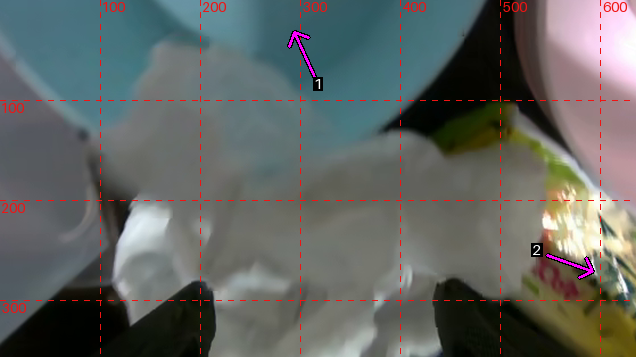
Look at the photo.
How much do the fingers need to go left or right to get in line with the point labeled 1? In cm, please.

0.8 to the left

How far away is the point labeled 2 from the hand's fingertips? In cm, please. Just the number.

10.2

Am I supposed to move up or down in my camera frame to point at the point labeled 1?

up

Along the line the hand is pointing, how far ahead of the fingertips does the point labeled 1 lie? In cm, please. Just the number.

5.7

